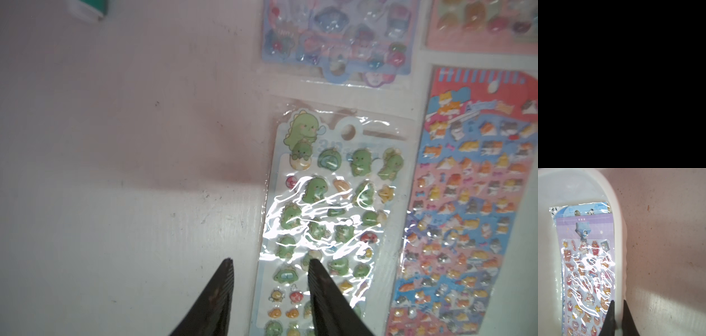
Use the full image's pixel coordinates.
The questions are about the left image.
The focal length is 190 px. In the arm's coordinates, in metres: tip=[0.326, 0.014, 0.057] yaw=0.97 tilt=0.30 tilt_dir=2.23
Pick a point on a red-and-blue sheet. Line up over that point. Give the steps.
Red-and-blue sheet: pixel (466, 203)
Going straight down, the gripper lands at: (263, 226)
Error right in the picture ≈ 0.160 m
Error up in the picture ≈ 0.012 m
Picture right, in the arm's axes = (cos(yaw), sin(yaw)) = (cos(0.97), sin(0.97)) = (0.565, 0.825)
Picture up, in the arm's axes = (-sin(yaw), cos(yaw)) = (-0.825, 0.565)
Move = error right × picture right + error up × picture up = 0.160 × (0.565, 0.825) + 0.012 × (-0.825, 0.565) = (0.080, 0.139) m
New position = tip + move = (0.326, 0.014) + (0.080, 0.139) = (0.406, 0.153) m
Length of the move = √(0.080² + 0.139²) = 0.160 m
Lined up already (within 0.02 m)? 0.160 ≥ 0.02, so no
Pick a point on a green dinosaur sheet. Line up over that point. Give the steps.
Green dinosaur sheet: pixel (335, 203)
Going straight down, the gripper lands at: (263, 226)
Error right in the picture ≈ 0.053 m
Error up in the picture ≈ 0.015 m
Picture right, in the arm's axes = (cos(yaw), sin(yaw)) = (cos(0.97), sin(0.97)) = (0.565, 0.825)
Picture up, in the arm's axes = (-sin(yaw), cos(yaw)) = (-0.825, 0.565)
Move = error right × picture right + error up × picture up = 0.053 × (0.565, 0.825) + 0.015 × (-0.825, 0.565) = (0.018, 0.052) m
New position = tip + move = (0.326, 0.014) + (0.018, 0.052) = (0.344, 0.066) m
Length of the move = √(0.018² + 0.052²) = 0.055 m
Lined up already (within 0.02 m)? 0.055 ≥ 0.02, so no
